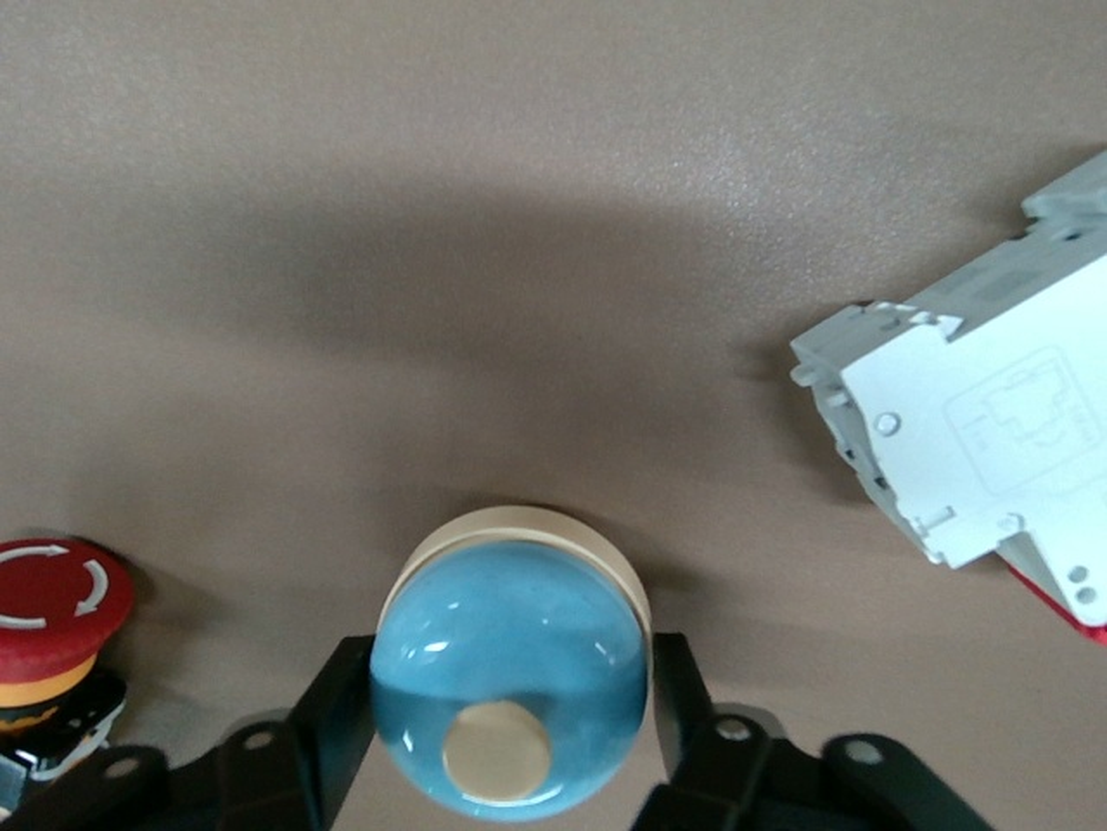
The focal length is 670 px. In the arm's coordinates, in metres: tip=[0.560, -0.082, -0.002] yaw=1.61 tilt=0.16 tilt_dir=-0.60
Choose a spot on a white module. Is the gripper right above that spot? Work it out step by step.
White module: at (969, 433)
Where the gripper would land: (513, 662)
Gap right in the picture ≈ 0.084 m
Gap up in the picture ≈ 0.067 m
Picture right, in the arm's axes = (cos(yaw), sin(yaw)) = (cos(1.61), sin(1.61)) = (-0.039, 0.999)
Picture up, in the arm's axes = (-sin(yaw), cos(yaw)) = (-0.999, -0.039)
Move = gap right * picture right + gap up * picture up = 0.084 * (-0.039, 0.999) + 0.067 * (-0.999, -0.039) = (-0.070, 0.081) m
New position = tip + move = (0.560, -0.082) + (-0.070, 0.081) = (0.490, -0.001) m
Distance to move = sqrt((-0.070)^2 + 0.081^2) = 0.107 m
Lined up (within 0.02 m)? 0.107 >= 0.02, so no
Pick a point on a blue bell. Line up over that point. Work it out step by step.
Blue bell: at (502, 624)
Where the gripper would land: (513, 662)
Gap right in the picture ≈ 0.003 m
Gap up in the picture ≈ 0.029 m
Picture right, in the arm's axes = (cos(yaw), sin(yaw)) = (cos(1.61), sin(1.61)) = (-0.039, 0.999)
Picture up, in the arm's axes = (-sin(yaw), cos(yaw)) = (-0.999, -0.039)
Move = gap right * picture right + gap up * picture up = 0.003 * (-0.039, 0.999) + 0.029 * (-0.999, -0.039) = (-0.029, 0.002) m
New position = tip + move = (0.560, -0.082) + (-0.029, 0.002) = (0.531, -0.080) m
Distance to move = sqrt((-0.029)^2 + 0.002^2) = 0.029 m
Lined up already (within 0.02 m)? 0.029 >= 0.02, so no
